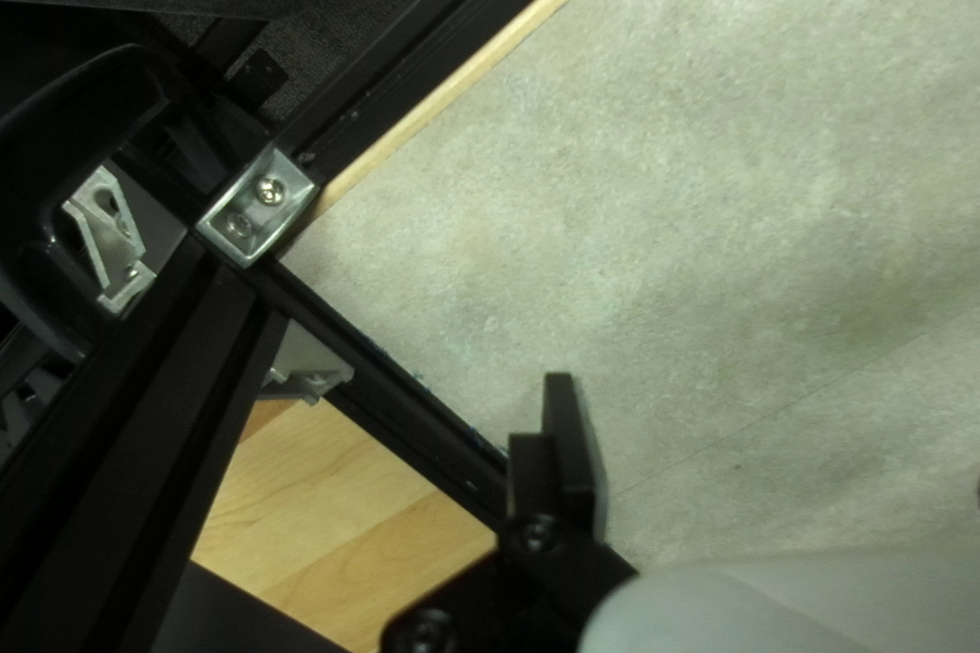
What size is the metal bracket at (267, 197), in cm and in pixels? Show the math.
Actual size ≈ 3.4 cm
Endpoints: (220, 248), (297, 166)
Apparent size = sqrt((297 - 220)^2 + (248 - 166)^2) = 112 px
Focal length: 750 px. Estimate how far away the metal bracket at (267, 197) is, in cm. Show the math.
Depth = focal length * actual size / apparent size = 750 * 3.4 / 112 = 22.8 cm
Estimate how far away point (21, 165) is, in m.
0.240
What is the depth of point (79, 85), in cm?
28.2
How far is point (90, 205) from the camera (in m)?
0.211
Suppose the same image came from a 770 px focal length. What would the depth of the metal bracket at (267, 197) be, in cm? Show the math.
Depth = focal length * actual size / apparent size = 770 * 3.4 / 112 = 23.4 cm
